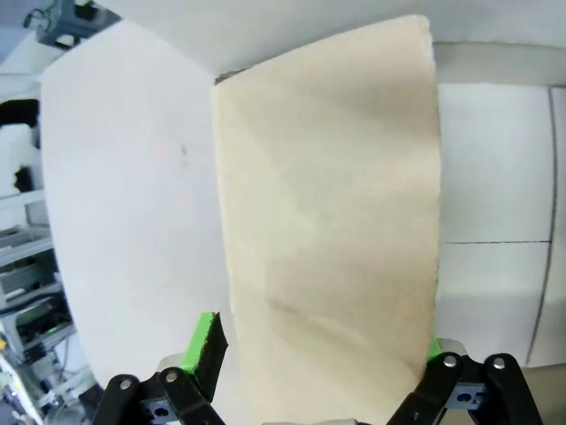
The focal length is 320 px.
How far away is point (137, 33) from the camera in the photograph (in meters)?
0.281

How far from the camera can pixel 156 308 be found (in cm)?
36.5

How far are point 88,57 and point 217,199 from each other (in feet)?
0.886

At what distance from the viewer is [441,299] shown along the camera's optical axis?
0.246 m

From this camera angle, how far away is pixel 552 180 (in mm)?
190

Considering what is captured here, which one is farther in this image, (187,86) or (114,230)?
(114,230)

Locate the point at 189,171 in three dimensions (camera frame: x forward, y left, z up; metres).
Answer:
(0.299, 0.098, 0.056)

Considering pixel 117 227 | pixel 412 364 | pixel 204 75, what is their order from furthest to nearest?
pixel 117 227 → pixel 204 75 → pixel 412 364

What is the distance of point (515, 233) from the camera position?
0.212 metres

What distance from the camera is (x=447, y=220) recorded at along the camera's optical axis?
0.753 feet

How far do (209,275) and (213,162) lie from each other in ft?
0.382

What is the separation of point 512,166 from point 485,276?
9.2 cm

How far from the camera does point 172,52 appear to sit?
27.4 cm

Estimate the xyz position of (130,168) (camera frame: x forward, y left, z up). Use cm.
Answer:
(32.5, 17.9, 6.7)

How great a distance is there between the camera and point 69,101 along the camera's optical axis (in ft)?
1.114

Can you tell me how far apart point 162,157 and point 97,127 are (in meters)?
0.117

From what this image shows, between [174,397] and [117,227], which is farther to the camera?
[117,227]

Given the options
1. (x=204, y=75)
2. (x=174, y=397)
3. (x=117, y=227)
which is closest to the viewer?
(x=174, y=397)

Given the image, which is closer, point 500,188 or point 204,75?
point 500,188

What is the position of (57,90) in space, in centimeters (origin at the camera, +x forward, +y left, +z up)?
(34.5, 33.5, 19.8)

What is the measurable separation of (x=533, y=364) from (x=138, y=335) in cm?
47.9

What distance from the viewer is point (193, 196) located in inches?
12.00

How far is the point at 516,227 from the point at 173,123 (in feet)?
1.062
